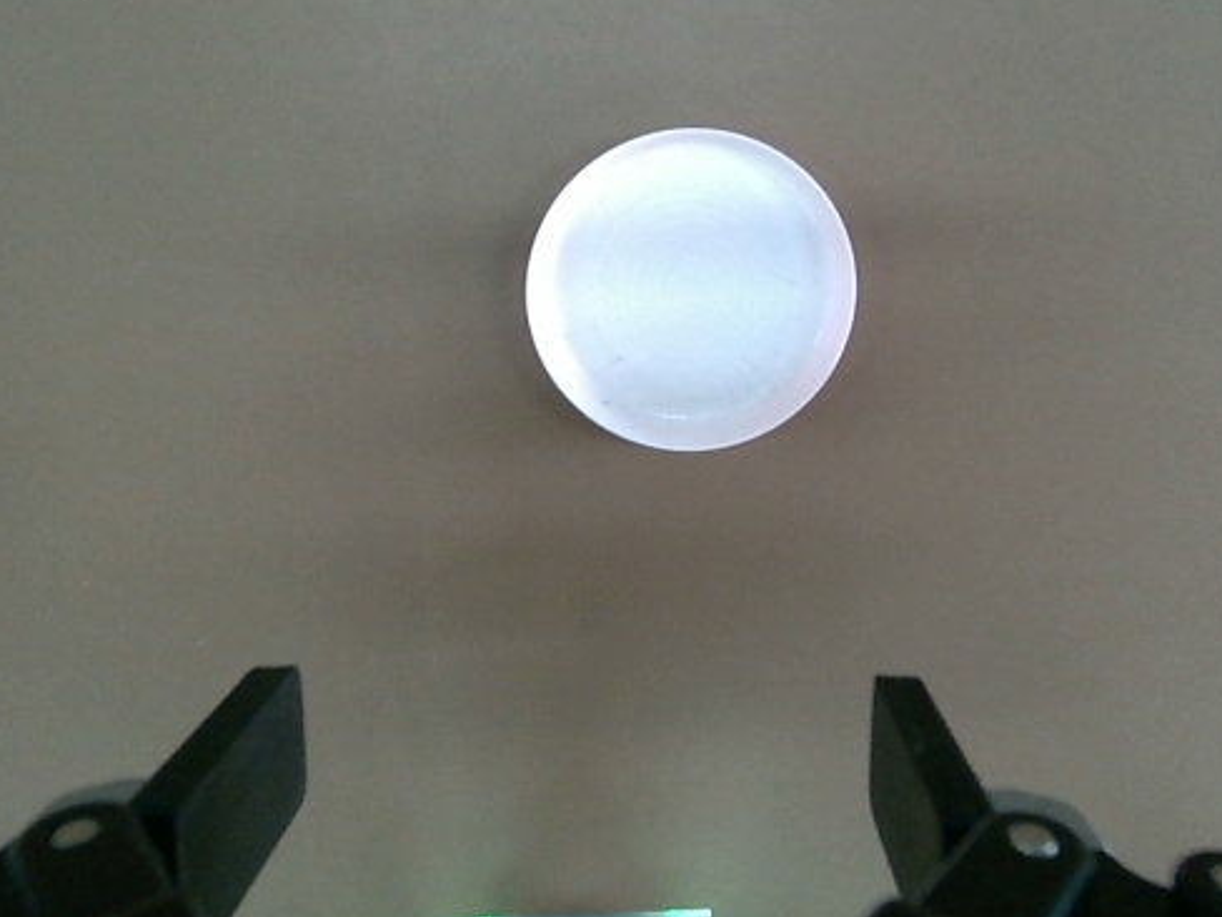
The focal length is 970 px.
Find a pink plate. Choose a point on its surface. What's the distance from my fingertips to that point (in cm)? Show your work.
Where the fingertips would meet: at (595, 697), depth ≈ 16.4 cm
Pink plate: at (692, 289), depth ≈ 55.9 cm
Forward = object depth - fingertip depth = 55.9 - 16.4 = 39.5 cm
Right of the fingertips ≈ 3.0 cm
Down from the fingertips ≈ -9.2 cm
Straight-line distance = √(forward² + right² + down²) = √(39.5² + 3.0² + (-9.2)²) = 40.7 cm
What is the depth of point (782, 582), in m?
0.609
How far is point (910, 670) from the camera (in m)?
0.628
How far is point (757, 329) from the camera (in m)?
0.566
